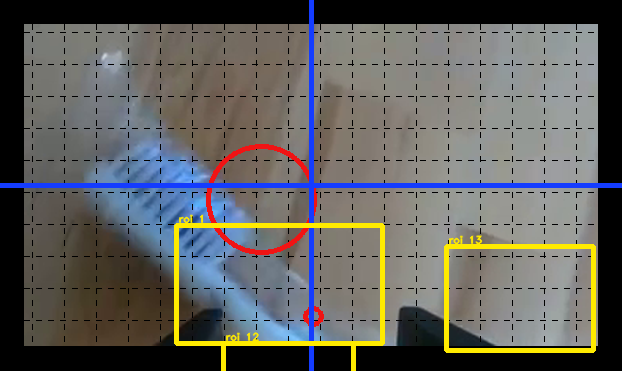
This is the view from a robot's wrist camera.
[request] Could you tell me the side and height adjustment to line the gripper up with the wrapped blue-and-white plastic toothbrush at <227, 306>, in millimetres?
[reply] 19 millimetres left, 7 millimetres up.
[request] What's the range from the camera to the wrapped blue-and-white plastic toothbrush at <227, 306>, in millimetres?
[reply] 104 millimetres.
